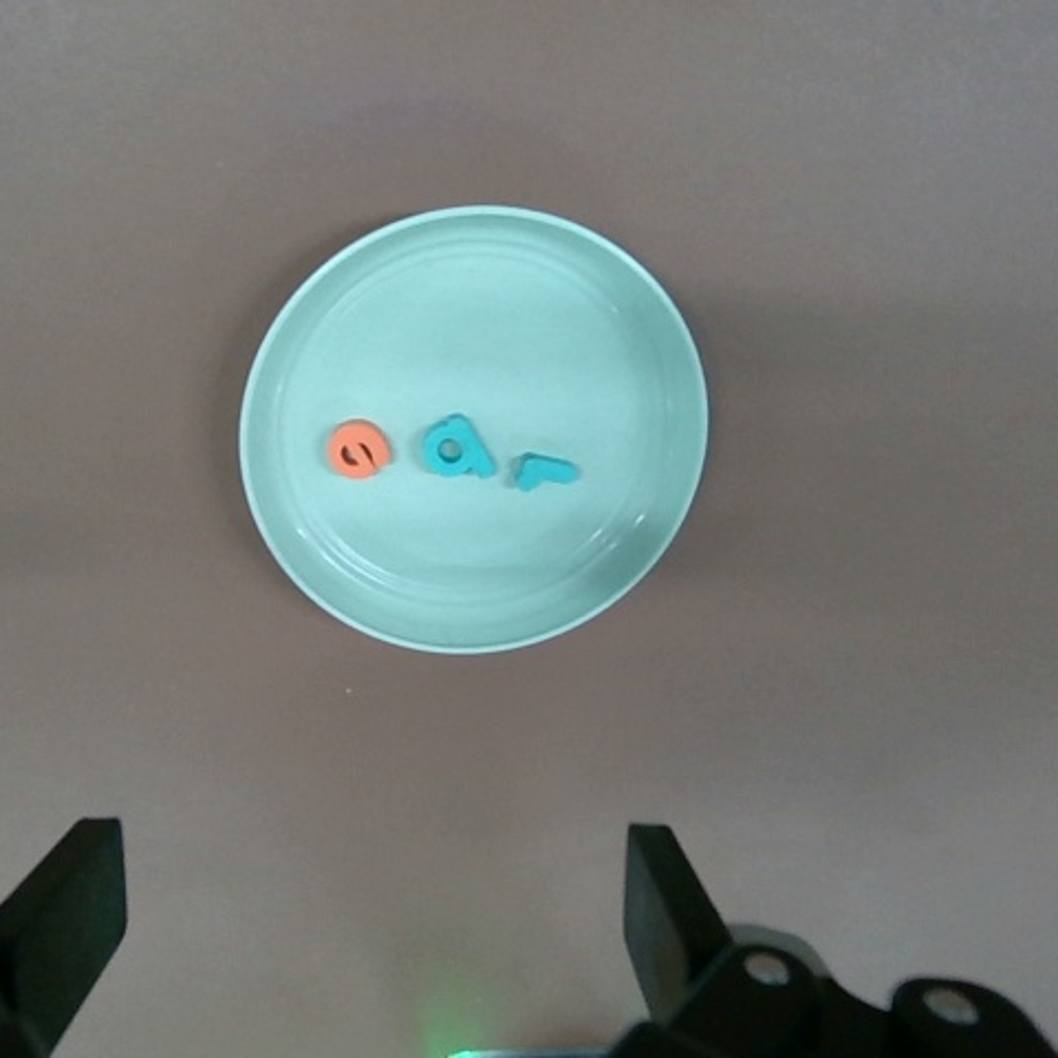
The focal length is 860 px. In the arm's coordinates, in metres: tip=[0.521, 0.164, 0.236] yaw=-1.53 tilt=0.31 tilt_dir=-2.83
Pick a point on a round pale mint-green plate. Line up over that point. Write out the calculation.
Round pale mint-green plate: at (477, 430)
Going straight down, the gripper lands at: (364, 459)
Error right in the picture ≈ 0.049 m
Error up in the picture ≈ 0.009 m
Picture right, in the arm's axes = (cos(yaw), sin(yaw)) = (cos(-1.53), sin(-1.53)) = (0.041, -0.999)
Picture up, in the arm's axes = (-sin(yaw), cos(yaw)) = (0.999, 0.041)
Move = error right × picture right + error up × picture up = 0.049 × (0.041, -0.999) + 0.009 × (0.999, 0.041) = (0.011, -0.049) m
Goal = tip + move = (0.521, 0.164) + (0.011, -0.049) = (0.532, 0.115) m
Length of the move = √(0.011² + (-0.049)²) = 0.050 m
Lined up before moving (within 0.02 m)? 0.050 ≥ 0.02, so no
